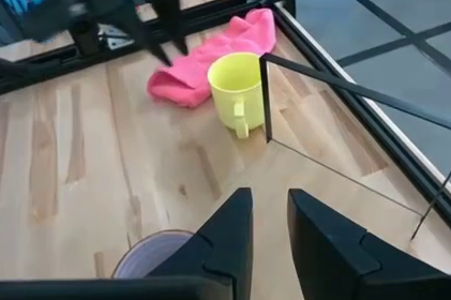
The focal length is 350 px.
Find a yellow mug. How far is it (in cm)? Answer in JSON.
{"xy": [236, 70], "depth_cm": 51.9}
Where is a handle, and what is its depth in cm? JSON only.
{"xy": [240, 119], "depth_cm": 48.1}
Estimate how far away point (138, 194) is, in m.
0.483
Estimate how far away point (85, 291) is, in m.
0.034
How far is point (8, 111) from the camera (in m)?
0.639
